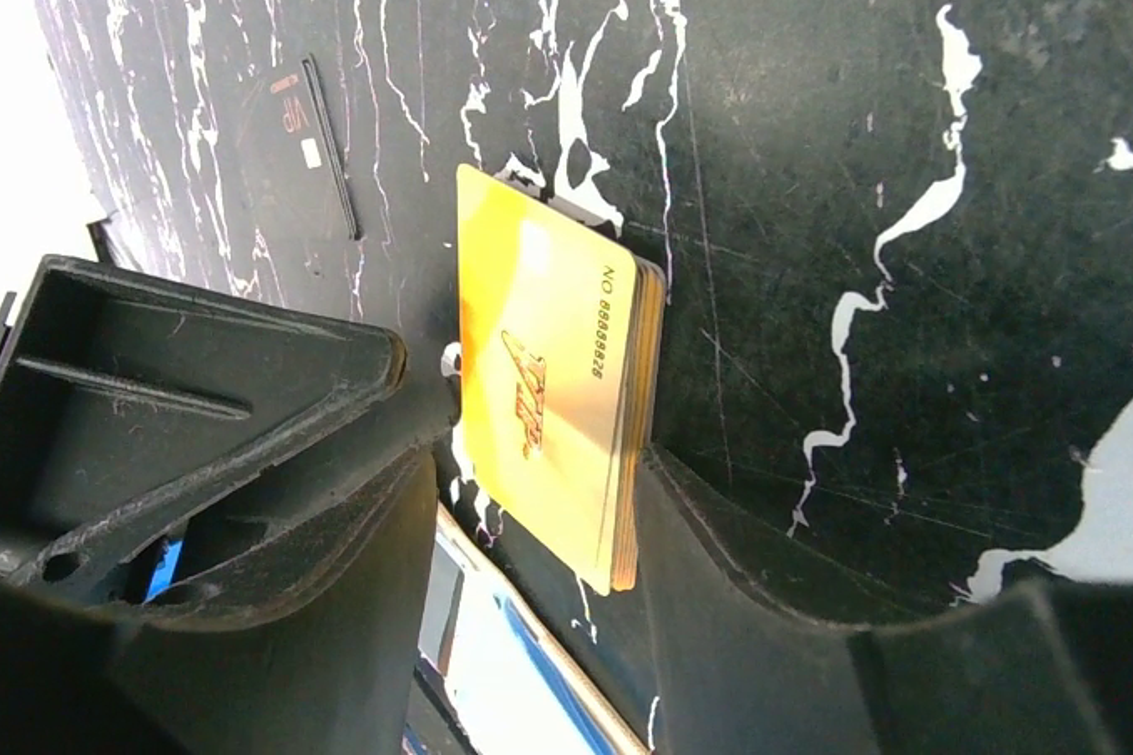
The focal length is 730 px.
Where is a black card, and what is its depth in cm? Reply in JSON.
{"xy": [289, 154], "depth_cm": 23.9}
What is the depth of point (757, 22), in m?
0.099
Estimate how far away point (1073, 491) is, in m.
0.088
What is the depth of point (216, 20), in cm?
25.7
